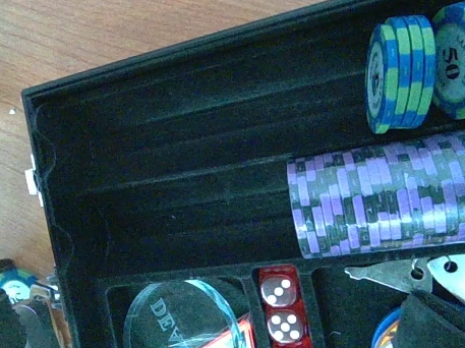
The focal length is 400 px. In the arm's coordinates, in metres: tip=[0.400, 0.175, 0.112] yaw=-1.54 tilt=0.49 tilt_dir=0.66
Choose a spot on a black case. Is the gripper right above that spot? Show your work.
Black case: pixel (164, 147)
Spot straight below the gripper: (266, 235)
Gap right in the image ~ -0.051 m
Gap up in the image ~ 0.039 m
Image right, in the arm's axes = (cos(yaw), sin(yaw)) = (cos(-1.54), sin(-1.54)) = (0.031, -1.000)
Image up, in the arm's axes = (-sin(yaw), cos(yaw)) = (1.000, 0.031)
Move = gap right * image right + gap up * image up = -0.051 * (0.031, -1.000) + 0.039 * (1.000, 0.031) = (0.037, 0.052) m
Goal = tip + move = (0.400, 0.175) + (0.037, 0.052) = (0.437, 0.227) m
Distance to move = sqrt(0.037**2 + 0.052**2) = 0.064 m
Lined up (within 0.02 m)? 0.064 >= 0.02, so no
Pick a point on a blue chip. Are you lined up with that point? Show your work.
Blue chip: pixel (381, 73)
Spot straight below the gripper: (266, 235)
Gap right in the image ~ 0.043 m
Gap up in the image ~ 0.066 m
Image right, in the arm's axes = (cos(yaw), sin(yaw)) = (cos(-1.54), sin(-1.54)) = (0.031, -1.000)
Image up, in the arm's axes = (-sin(yaw), cos(yaw)) = (1.000, 0.031)
Move = gap right * image right + gap up * image up = 0.043 * (0.031, -1.000) + 0.066 * (1.000, 0.031) = (0.067, -0.041) m
Goal = tip + move = (0.400, 0.175) + (0.067, -0.041) = (0.467, 0.134) m
Distance to move = sqrt(0.067**2 + (-0.041)**2) = 0.079 m
Lined up (within 0.02 m)? 0.079 >= 0.02, so no
